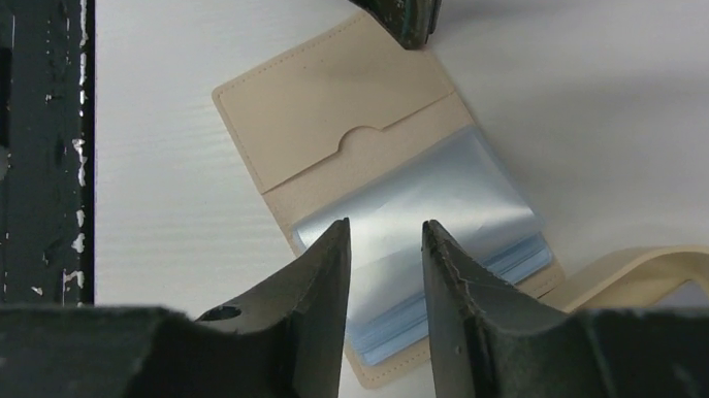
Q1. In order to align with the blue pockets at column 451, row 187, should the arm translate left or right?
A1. right

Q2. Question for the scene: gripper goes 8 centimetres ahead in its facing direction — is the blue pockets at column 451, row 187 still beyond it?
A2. nope

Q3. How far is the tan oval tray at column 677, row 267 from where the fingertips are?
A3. ~130 millimetres

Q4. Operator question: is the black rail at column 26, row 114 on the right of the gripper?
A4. nope

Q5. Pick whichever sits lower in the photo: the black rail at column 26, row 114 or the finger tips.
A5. the finger tips

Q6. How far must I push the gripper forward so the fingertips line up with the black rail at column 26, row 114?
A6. ~87 millimetres

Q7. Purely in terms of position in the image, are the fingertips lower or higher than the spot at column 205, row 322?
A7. higher

